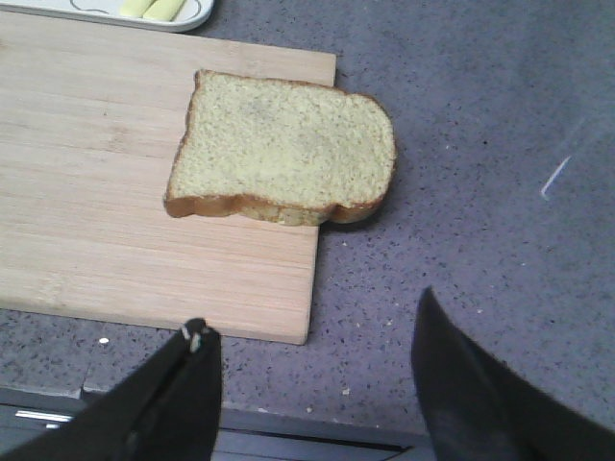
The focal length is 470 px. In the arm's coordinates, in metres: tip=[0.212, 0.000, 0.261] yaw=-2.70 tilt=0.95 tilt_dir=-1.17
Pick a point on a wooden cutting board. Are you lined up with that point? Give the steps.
Wooden cutting board: pixel (94, 95)
Spot straight below the gripper: (300, 446)
Error right in the image ≈ -0.148 m
Error up in the image ≈ 0.229 m
Image right, in the arm's axes = (cos(yaw), sin(yaw)) = (cos(-2.70), sin(-2.70)) = (-0.904, -0.427)
Image up, in the arm's axes = (-sin(yaw), cos(yaw)) = (0.427, -0.904)
Move = error right × image right + error up × image up = -0.148 × (-0.904, -0.427) + 0.229 × (0.427, -0.904) = (0.232, -0.144) m
Goal = tip + move = (0.212, 0.000) + (0.232, -0.144) = (0.444, -0.144) m
Length of the move = √(0.232² + (-0.144)²) = 0.273 m
Lined up (within 0.02 m)? 0.273 ≥ 0.02, so no
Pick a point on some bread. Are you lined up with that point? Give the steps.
Bread: pixel (279, 151)
Spot straight below the gripper: (300, 446)
Error right in the image ≈ -0.014 m
Error up in the image ≈ 0.169 m
Image right, in the arm's axes = (cos(yaw), sin(yaw)) = (cos(-2.70), sin(-2.70)) = (-0.904, -0.427)
Image up, in the arm's axes = (-sin(yaw), cos(yaw)) = (0.427, -0.904)
Move = error right × image right + error up × image up = -0.014 × (-0.904, -0.427) + 0.169 × (0.427, -0.904) = (0.085, -0.147) m
Goal = tip + move = (0.212, 0.000) + (0.085, -0.147) = (0.297, -0.147) m
Length of the move = √(0.085² + (-0.147)²) = 0.170 m
Lined up (within 0.02 m)? 0.170 ≥ 0.02, so no
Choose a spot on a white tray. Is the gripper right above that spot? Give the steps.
White tray: pixel (97, 14)
Spot straight below the gripper: (300, 446)
Error right in the image ≈ -0.166 m
Error up in the image ≈ 0.321 m
Image right, in the arm's axes = (cos(yaw), sin(yaw)) = (cos(-2.70), sin(-2.70)) = (-0.904, -0.427)
Image up, in the arm's axes = (-sin(yaw), cos(yaw)) = (0.427, -0.904)
Move = error right × image right + error up × image up = -0.166 × (-0.904, -0.427) + 0.321 × (0.427, -0.904) = (0.287, -0.219) m
Goal = tip + move = (0.212, 0.000) + (0.287, -0.219) = (0.499, -0.219) m
Length of the move = √(0.287² + (-0.219)²) = 0.361 m
Lined up (within 0.02 m)? 0.361 ≥ 0.02, so no
